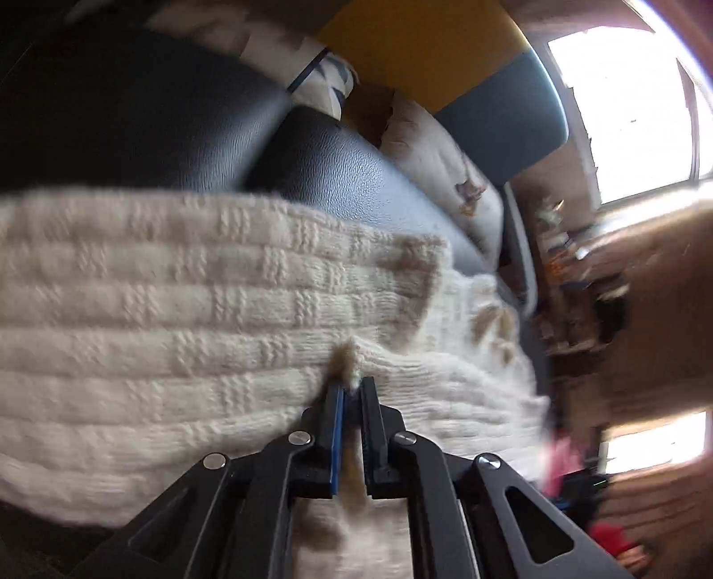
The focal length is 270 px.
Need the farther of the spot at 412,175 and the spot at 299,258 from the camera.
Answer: the spot at 412,175
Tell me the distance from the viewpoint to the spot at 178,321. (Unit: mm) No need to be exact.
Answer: 89 millimetres
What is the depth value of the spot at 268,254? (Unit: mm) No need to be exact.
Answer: 115 millimetres
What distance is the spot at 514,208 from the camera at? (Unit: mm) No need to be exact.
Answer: 798 millimetres
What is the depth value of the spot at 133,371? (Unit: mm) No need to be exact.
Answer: 74 millimetres
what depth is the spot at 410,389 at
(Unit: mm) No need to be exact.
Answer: 157 millimetres
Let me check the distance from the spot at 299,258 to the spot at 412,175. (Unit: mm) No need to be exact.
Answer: 520 millimetres
